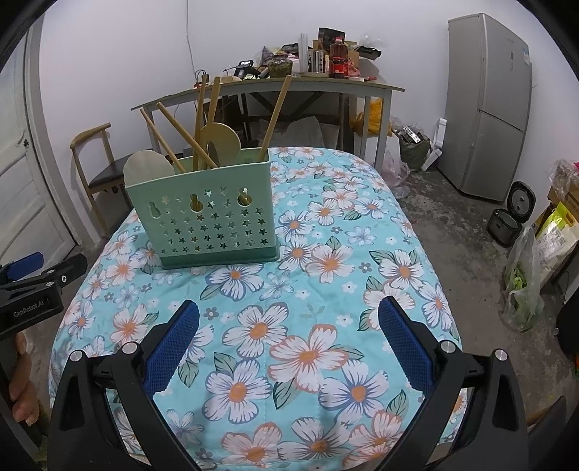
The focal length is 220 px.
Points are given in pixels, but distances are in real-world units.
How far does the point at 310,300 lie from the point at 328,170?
350 mm

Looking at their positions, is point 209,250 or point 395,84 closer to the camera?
point 209,250

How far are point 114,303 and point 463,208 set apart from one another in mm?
1921

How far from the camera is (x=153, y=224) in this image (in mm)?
254

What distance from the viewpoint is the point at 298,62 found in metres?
0.969

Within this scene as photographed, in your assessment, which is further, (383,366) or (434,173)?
(434,173)

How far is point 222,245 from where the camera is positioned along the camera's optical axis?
288 mm

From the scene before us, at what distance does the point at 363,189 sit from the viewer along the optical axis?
0.433 meters

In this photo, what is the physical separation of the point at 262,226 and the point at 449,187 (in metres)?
1.957

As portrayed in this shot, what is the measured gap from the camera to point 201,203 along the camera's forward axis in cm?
24.6

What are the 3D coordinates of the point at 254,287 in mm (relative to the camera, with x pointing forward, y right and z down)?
(271, -40, 59)

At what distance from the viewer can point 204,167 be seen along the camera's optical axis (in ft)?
0.786

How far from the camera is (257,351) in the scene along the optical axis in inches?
8.21

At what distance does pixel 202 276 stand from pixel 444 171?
2164 millimetres

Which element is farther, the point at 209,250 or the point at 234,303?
the point at 209,250

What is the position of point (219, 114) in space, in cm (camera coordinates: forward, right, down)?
(143.8, -50.9, -94.4)

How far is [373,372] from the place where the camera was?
180 millimetres

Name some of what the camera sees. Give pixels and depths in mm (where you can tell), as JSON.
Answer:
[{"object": "pale rice paddle", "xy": [146, 168], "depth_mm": 210}, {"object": "wooden spatula", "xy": [220, 140], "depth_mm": 230}, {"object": "floral tablecloth", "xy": [325, 290], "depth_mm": 263}, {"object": "green star-perforated utensil holder", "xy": [205, 211], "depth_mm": 249}, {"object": "rice cooker", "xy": [506, 218]}, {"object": "grey fridge", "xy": [487, 109]}]
